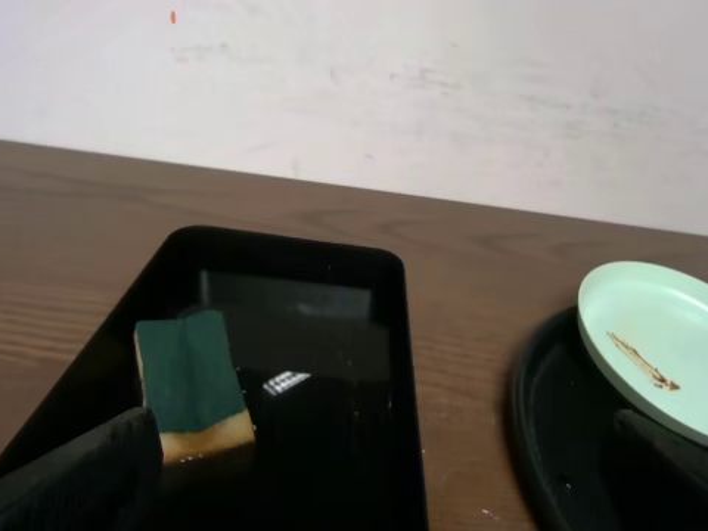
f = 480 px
[INFO] lateral correction for the green scouring sponge at (186, 366): left
[INFO] approach-axis distance from the gripper tips to the green scouring sponge at (186, 366) (cm): 15.4
[INFO] the small tray at (565, 403) distance from viewpoint (cm): 33.6
[INFO] sideways alignment to the small tray at (565, 403) (cm; positive means right): +13.1
